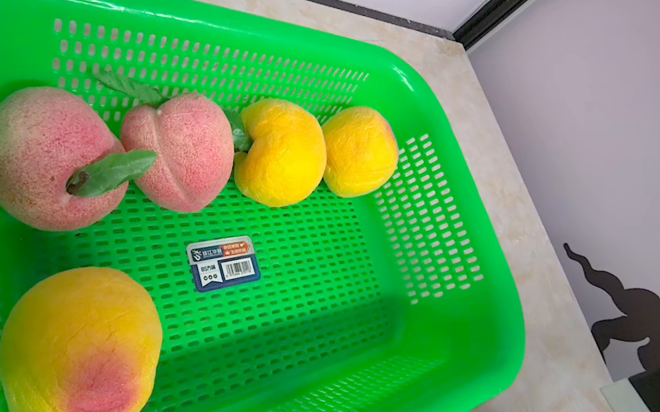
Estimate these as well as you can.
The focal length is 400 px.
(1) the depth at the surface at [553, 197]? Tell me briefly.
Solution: Maybe 72.2 cm.
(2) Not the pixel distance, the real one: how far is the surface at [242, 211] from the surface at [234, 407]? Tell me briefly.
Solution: Looks like 13.8 cm.
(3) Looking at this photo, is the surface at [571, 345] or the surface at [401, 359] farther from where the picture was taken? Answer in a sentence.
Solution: The surface at [571, 345] lies farther out.
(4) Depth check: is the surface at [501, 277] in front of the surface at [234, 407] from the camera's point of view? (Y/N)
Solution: N
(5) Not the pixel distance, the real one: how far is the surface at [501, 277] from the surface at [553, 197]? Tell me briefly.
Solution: Somewhere around 44.8 cm.
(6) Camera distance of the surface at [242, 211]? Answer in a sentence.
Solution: The camera is 31.5 cm from the surface at [242, 211].
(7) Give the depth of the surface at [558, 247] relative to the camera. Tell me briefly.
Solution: Roughly 72.0 cm from the viewpoint.
